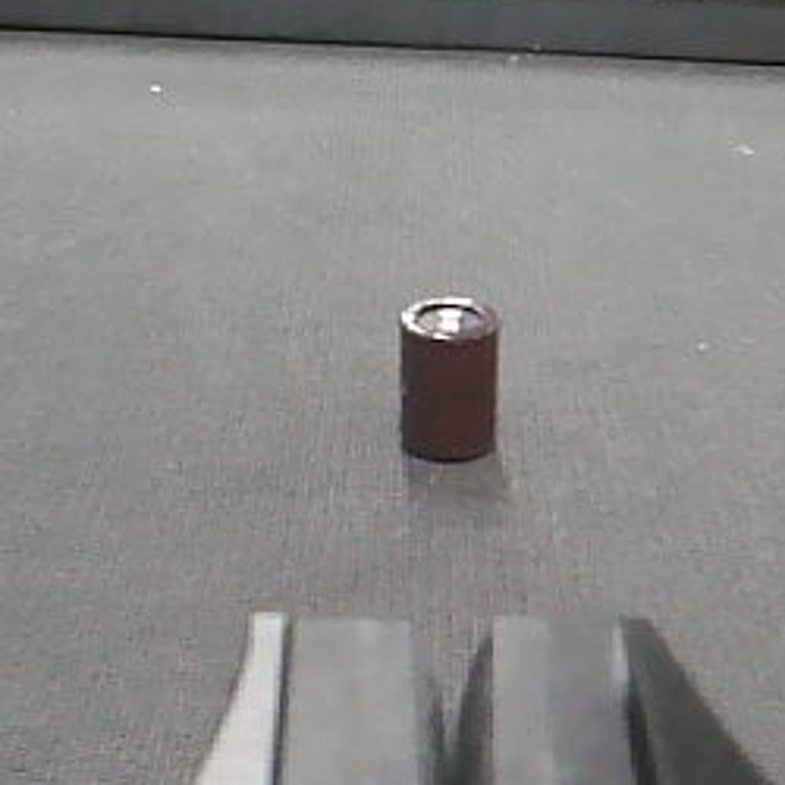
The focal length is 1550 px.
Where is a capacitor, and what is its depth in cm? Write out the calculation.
Pixel: (447, 378)
Edge pixels: (449, 296), (449, 463)
Size in pixels = 463 - 296 = 167 px
True size ≈ 5.1 cm
Depth = focal length * true size / size in pixels = 1550 * 5.1 / 167 = 47.3 cm
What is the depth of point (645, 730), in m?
0.10
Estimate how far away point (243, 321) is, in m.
0.54
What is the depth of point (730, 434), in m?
0.48
